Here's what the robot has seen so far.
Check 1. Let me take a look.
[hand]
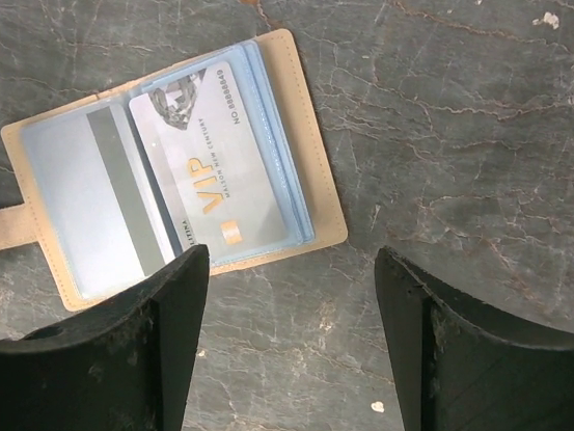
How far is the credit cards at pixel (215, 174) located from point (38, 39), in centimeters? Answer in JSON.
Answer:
{"estimate_cm": 11.3}
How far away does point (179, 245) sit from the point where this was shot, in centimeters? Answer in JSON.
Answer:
{"estimate_cm": 20.8}
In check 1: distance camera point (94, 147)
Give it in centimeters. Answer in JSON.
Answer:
{"estimate_cm": 21.0}
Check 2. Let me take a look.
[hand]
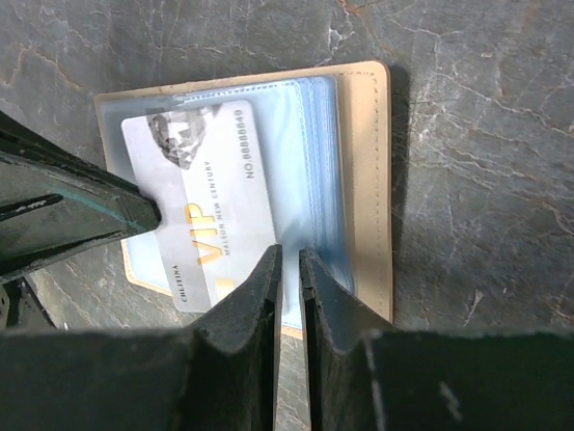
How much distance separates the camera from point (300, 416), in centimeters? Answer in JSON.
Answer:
{"estimate_cm": 17.8}
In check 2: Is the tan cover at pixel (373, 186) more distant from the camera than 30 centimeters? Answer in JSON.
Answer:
{"estimate": false}
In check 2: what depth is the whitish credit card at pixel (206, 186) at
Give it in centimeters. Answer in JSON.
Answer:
{"estimate_cm": 16.4}
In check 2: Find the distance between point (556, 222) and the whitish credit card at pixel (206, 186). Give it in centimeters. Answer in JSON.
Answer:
{"estimate_cm": 12.0}
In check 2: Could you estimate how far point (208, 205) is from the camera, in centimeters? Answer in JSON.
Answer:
{"estimate_cm": 16.7}
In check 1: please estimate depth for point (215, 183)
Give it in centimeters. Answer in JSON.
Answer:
{"estimate_cm": 20.3}
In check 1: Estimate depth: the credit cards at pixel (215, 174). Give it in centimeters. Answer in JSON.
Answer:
{"estimate_cm": 20.2}
